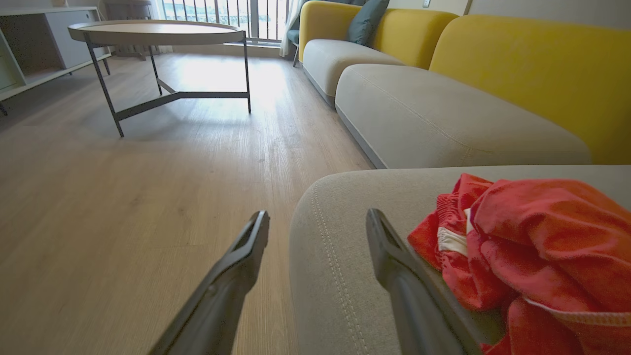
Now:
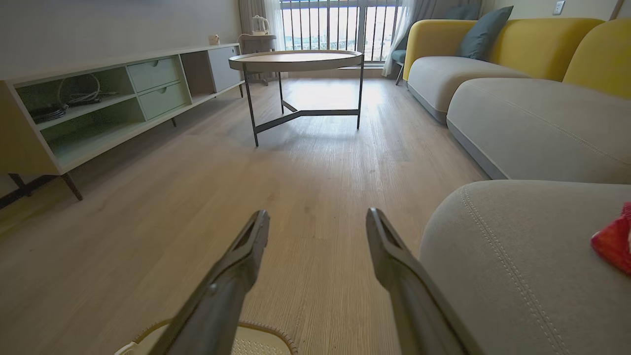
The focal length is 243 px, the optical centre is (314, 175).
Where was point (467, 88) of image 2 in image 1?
[349, 73]
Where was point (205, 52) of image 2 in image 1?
[41, 16]
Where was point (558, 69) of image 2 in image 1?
[425, 58]
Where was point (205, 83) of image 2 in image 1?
[49, 56]
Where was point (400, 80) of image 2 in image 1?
[296, 61]
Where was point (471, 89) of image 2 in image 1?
[352, 74]
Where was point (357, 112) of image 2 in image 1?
[246, 95]
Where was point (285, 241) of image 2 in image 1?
[150, 255]
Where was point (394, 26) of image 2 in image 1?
[287, 4]
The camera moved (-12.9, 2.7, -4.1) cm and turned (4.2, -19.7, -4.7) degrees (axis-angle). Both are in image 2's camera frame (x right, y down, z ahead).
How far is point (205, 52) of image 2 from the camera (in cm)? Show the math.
In image 1: (41, 16)
Lens distortion: too large to triangulate
Depth ≈ 187.1 cm
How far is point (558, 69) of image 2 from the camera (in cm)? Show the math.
In image 1: (425, 58)
Lens distortion: too large to triangulate
Depth ≈ 126.3 cm
